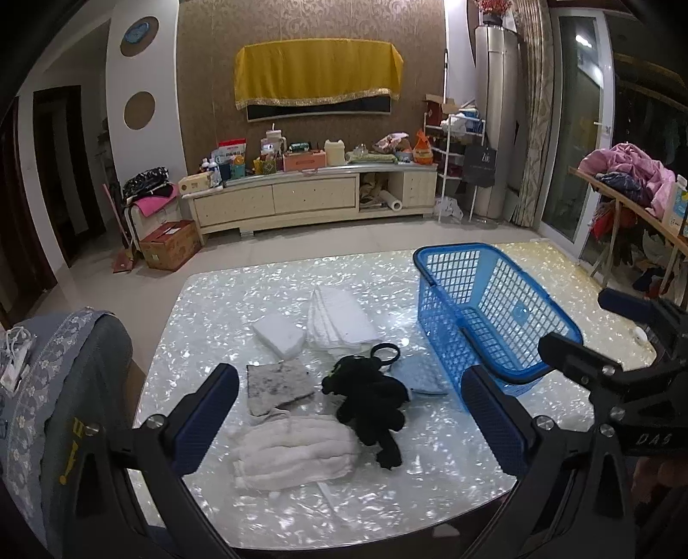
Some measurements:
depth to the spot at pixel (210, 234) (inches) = 69
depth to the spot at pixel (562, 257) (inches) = 26
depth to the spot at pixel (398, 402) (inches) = 13
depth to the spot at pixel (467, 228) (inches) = 72
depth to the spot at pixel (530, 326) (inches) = 14
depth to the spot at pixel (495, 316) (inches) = 17
